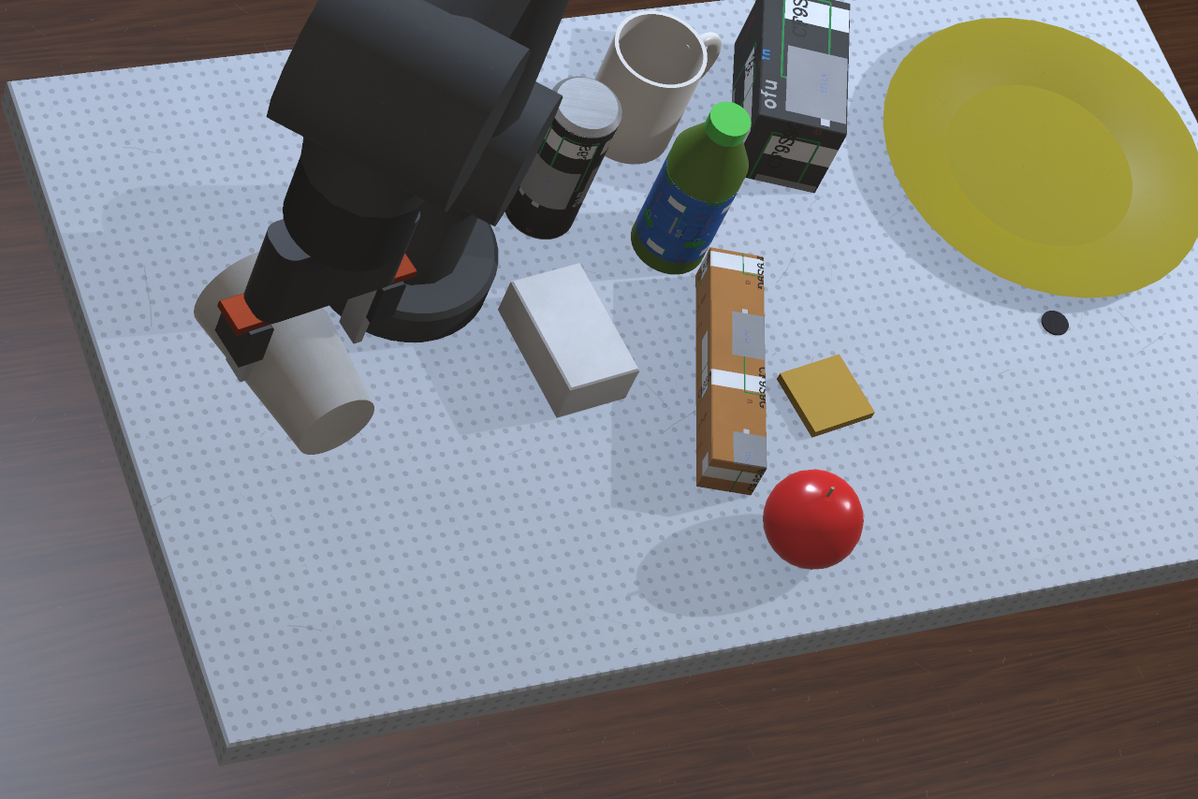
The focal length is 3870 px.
How far apart, point to point, are the mug at pixel (653, 80) and the bottle at pixel (693, 192)? Answer in meters. Answer: 0.17 metres
How far apart, point to point, are the coin at pixel (1055, 323) and pixel (386, 381)? Answer in meters. Answer: 0.53 metres
How far apart, point to point, are pixel (670, 495) and the tile at pixel (825, 396)? Answer in meters. Answer: 0.15 metres
How far apart, point to point, are pixel (1036, 277) and pixel (692, 195)? Answer in meters. Answer: 0.31 metres
How far apart, point to point, are pixel (560, 498) and pixel (324, 156)? Answer in meters. Answer: 0.61 metres
What's the camera depth reading for the bottle at pixel (693, 192)? Answer in meters. Answer: 2.74 metres
Check whether the distance from the camera to the coin at pixel (1055, 323) is below 1.9 metres. Answer: no
